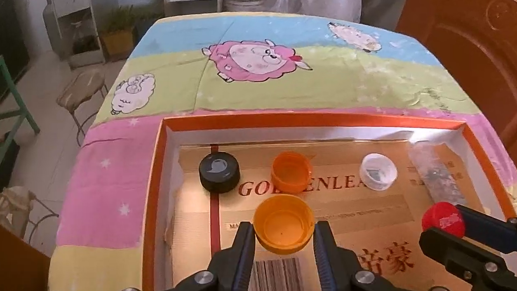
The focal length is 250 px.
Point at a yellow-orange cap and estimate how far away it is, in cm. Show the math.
Pixel: (284, 224)
Edges: (275, 195), (294, 252)
Size in pixels = √((294 − 275)² + (252 − 195)²) = 60 px
Physical size ≈ 3.0 cm
Depth = focal length × physical size ÷ size in pixels = 250 × 3.0 ÷ 60 = 12.5 cm
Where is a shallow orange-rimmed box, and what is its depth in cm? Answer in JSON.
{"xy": [156, 205], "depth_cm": 14.3}
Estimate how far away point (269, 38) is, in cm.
33.4
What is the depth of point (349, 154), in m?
0.21
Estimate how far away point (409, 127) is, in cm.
22.0
